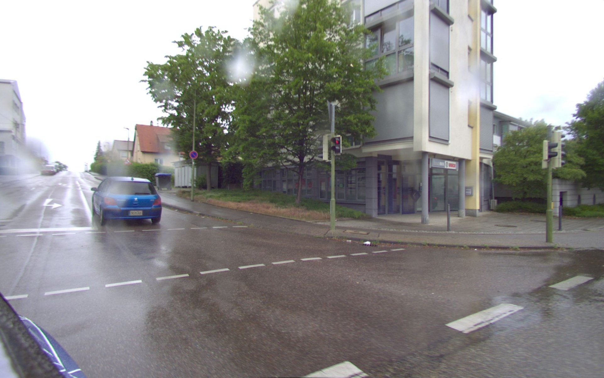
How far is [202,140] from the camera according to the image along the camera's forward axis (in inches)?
681

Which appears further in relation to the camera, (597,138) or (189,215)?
(597,138)

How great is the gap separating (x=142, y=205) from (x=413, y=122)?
34.6 feet

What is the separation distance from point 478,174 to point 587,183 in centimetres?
914

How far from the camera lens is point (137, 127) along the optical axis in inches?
2249

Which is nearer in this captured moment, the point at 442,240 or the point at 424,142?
the point at 442,240

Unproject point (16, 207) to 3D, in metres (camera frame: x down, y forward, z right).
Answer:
(0.79, 13.16, -11.77)

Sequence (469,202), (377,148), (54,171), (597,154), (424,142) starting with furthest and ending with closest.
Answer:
(54,171), (597,154), (469,202), (377,148), (424,142)

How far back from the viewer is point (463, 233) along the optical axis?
10.5 metres

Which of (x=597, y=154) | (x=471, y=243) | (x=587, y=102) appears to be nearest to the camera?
(x=471, y=243)

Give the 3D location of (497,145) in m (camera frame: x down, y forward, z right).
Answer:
(-2.60, 19.70, 12.58)

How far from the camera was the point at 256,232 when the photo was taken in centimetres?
980

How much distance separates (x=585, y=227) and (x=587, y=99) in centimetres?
1252

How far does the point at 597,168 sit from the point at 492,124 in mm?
7376

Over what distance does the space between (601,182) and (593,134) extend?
9.17 feet

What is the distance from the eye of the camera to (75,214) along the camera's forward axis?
38.2 ft

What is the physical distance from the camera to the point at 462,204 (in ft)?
51.7

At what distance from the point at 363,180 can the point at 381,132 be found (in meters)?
2.96

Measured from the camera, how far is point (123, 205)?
8.70 m

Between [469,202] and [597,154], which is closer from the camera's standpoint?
[469,202]

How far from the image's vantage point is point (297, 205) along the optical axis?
46.5 feet

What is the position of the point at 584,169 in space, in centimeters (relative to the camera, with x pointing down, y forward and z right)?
(-96, 1709, 1561)

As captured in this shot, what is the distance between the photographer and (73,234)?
8159 mm
